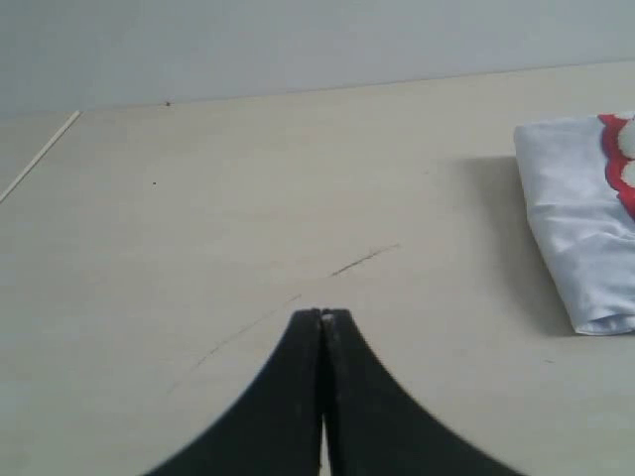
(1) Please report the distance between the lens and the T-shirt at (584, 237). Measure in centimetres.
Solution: 34.1
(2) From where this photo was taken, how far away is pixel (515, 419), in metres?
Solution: 0.270
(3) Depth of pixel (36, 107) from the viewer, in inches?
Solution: 26.8
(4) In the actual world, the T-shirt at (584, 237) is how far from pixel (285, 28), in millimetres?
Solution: 427
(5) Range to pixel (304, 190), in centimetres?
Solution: 47.3
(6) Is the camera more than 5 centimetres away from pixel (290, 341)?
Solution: Yep
